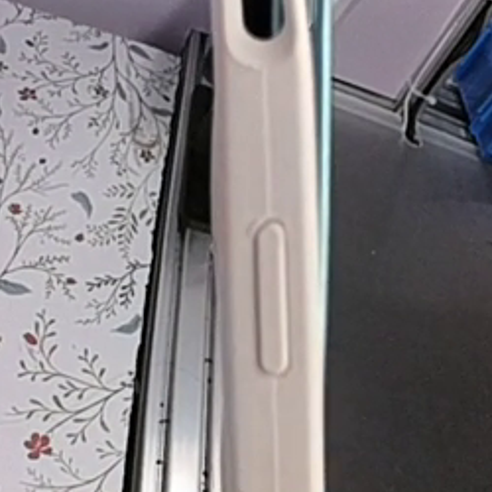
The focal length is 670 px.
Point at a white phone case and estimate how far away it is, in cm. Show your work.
Pixel: (264, 189)
Edge pixels: (214, 199), (318, 196)
Size in the image = √((318 − 214)² + (199 − 196)²) = 104 px
Physical size ≈ 1.2 cm
Depth = focal length × physical size ÷ size in the image = 670 × 1.2 ÷ 104 = 7.7 cm
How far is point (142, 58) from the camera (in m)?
0.714
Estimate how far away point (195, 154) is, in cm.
62.6
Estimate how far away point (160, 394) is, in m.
0.450
